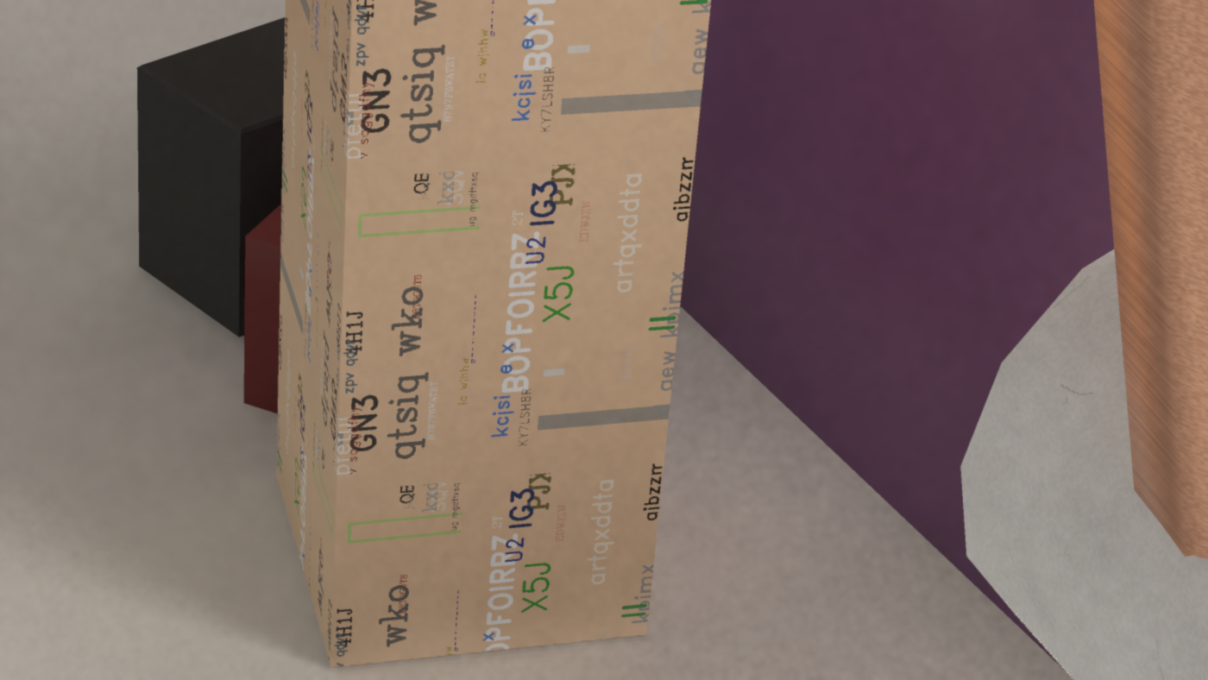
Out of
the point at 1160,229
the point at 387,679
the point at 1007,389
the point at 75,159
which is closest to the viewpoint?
the point at 1160,229

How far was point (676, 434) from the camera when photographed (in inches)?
28.41

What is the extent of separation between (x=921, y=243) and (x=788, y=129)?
53 mm

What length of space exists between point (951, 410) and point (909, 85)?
72 millimetres

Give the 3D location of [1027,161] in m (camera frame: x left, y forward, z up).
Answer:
(-0.087, 0.629, 0.036)

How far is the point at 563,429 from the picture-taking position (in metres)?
0.621

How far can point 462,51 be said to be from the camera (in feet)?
1.861

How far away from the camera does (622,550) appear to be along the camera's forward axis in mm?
642

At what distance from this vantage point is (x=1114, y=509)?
0.456m

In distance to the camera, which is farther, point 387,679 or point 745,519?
point 745,519

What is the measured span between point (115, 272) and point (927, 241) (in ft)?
0.704

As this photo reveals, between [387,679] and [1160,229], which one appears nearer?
[1160,229]

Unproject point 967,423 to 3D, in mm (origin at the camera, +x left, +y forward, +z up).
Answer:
(-79, 669, -18)

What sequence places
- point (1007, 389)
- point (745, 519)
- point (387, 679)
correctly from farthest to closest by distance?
1. point (745, 519)
2. point (387, 679)
3. point (1007, 389)

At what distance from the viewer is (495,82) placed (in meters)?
0.573

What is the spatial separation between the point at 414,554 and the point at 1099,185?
15.7 centimetres

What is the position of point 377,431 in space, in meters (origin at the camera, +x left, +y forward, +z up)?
(0.045, 0.609, -0.018)

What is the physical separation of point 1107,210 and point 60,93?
340 mm

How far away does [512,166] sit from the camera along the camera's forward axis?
58.4cm

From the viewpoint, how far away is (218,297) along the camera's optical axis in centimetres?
74.2

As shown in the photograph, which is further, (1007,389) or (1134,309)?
(1007,389)

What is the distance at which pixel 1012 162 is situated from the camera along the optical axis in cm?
63.3

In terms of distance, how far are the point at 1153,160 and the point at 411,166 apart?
0.209m
